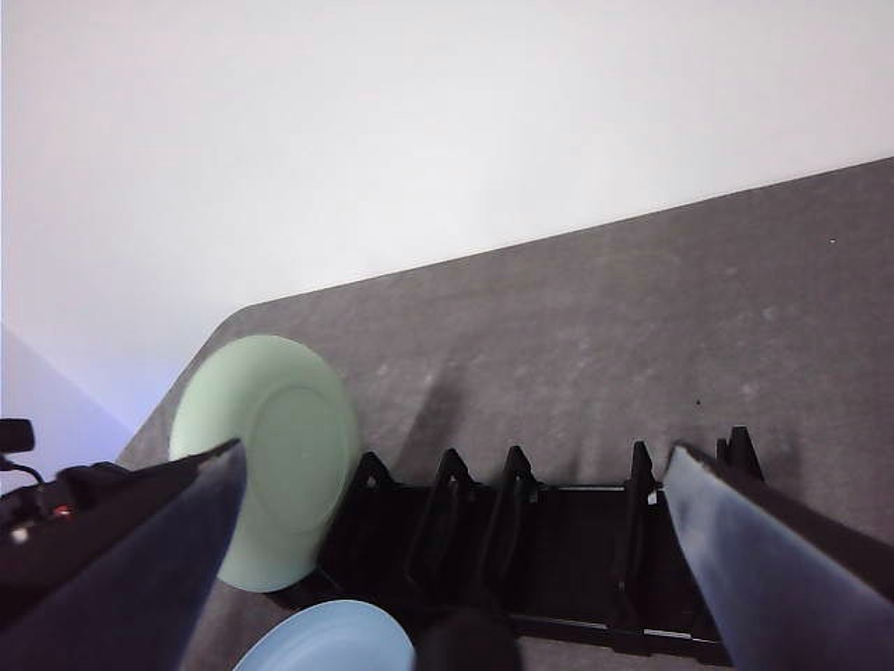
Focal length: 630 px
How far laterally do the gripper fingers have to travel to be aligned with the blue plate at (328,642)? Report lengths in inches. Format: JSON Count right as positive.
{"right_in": -4.0}
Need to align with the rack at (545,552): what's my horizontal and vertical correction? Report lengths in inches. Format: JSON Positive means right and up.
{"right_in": 2.6, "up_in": -9.9}
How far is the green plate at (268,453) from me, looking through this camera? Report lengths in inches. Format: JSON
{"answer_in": 17.1}
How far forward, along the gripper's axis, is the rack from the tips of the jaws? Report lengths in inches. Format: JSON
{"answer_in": 10.5}
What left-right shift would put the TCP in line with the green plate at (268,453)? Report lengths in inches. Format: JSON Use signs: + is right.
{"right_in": -5.1}
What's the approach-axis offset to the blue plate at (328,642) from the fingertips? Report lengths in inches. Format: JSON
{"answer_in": 10.4}
